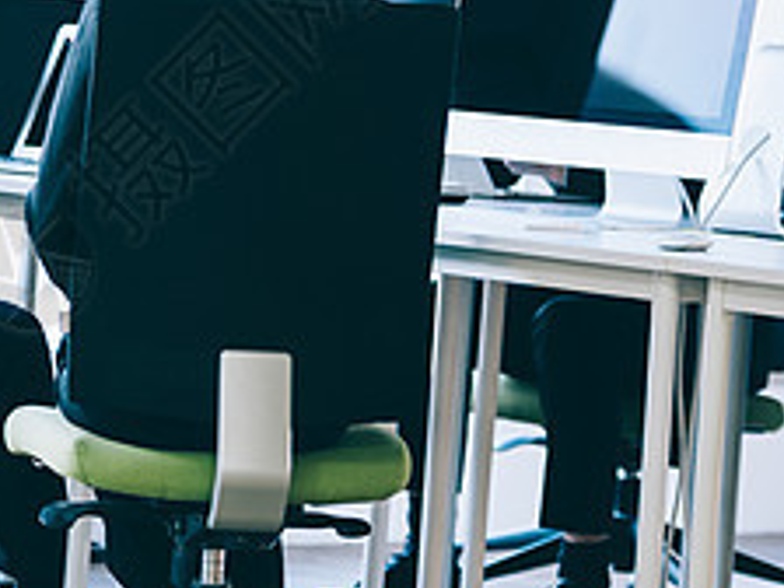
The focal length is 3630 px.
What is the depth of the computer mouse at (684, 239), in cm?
465.1
